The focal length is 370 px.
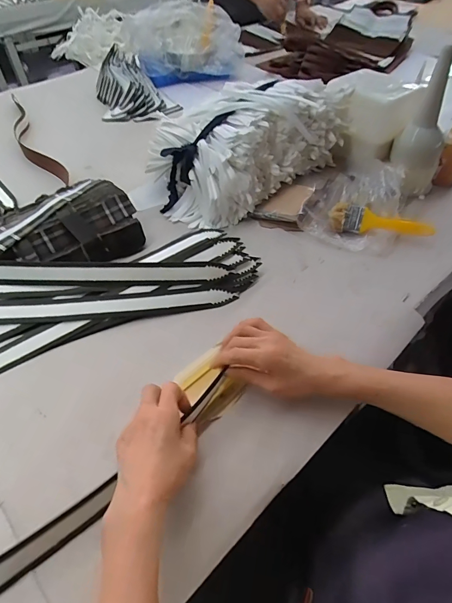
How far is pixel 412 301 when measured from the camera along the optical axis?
22.47 inches

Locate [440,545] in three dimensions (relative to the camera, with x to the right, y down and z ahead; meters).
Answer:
(0.172, 0.195, 0.298)

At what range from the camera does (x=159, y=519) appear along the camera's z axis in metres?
0.304

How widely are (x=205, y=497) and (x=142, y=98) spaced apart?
106.6cm

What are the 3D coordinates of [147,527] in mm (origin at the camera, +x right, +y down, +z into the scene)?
(-62, 179, 296)

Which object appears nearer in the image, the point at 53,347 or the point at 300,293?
the point at 53,347

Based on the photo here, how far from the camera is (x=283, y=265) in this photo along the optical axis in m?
0.627

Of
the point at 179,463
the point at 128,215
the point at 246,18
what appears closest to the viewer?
the point at 179,463

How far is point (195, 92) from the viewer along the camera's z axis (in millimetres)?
1167

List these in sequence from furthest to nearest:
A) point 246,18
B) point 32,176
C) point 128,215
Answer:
point 246,18, point 32,176, point 128,215

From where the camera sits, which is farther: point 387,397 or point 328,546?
point 328,546

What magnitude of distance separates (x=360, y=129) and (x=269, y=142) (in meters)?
0.188

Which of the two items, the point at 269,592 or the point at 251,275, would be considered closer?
the point at 269,592

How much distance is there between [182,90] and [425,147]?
77.0 centimetres

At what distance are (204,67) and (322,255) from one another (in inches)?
35.20

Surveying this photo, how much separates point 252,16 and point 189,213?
131.8 cm

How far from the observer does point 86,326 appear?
545 mm

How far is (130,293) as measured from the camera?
0.566 metres

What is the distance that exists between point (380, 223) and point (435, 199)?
0.574 ft

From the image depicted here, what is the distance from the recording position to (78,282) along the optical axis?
22.07 inches

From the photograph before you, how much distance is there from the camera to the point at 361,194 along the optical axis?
0.699 m

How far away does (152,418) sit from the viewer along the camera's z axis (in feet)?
1.205

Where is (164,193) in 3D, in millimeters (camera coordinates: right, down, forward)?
(-127, -223, 770)
